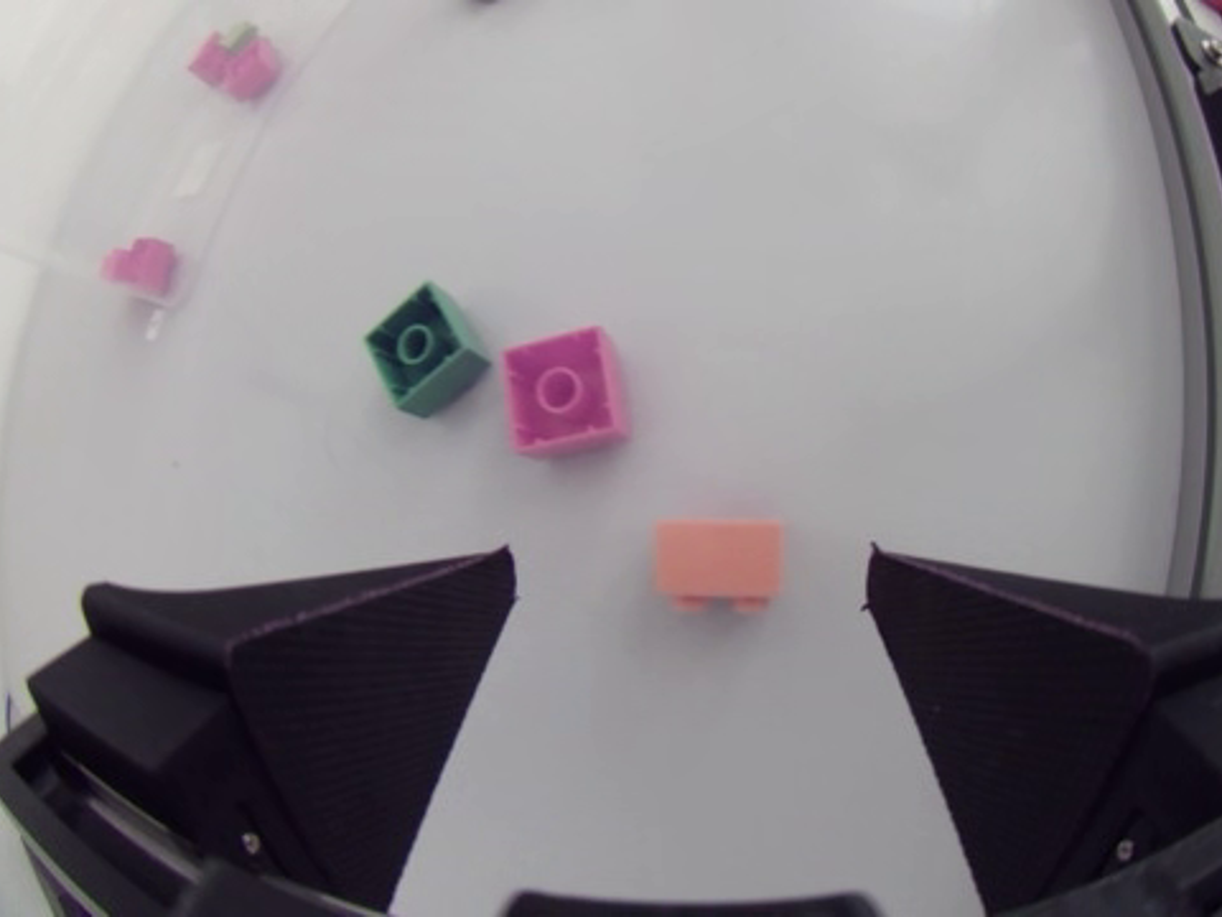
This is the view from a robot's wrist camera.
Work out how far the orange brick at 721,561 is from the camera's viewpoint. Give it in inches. 5.5 inches.
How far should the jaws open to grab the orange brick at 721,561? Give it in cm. 2.0 centimetres.
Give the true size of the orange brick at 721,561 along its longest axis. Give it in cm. 3.2 centimetres.
